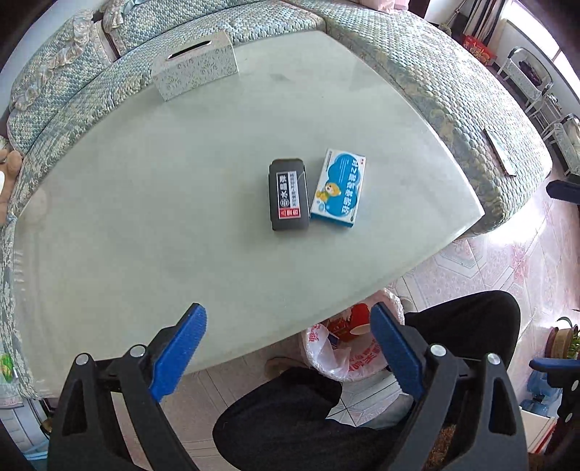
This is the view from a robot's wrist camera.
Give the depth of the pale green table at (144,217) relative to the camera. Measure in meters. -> Its depth is about 0.323 m.
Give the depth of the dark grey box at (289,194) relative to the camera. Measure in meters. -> Its depth is about 0.292 m.
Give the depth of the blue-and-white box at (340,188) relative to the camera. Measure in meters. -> Its depth is about 0.296 m.
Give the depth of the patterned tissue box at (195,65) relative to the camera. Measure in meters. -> Its depth is about 0.328 m.
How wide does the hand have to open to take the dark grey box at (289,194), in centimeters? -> 5.3 cm, roughly.
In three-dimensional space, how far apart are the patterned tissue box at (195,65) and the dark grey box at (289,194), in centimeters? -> That's roughly 37.1 cm.
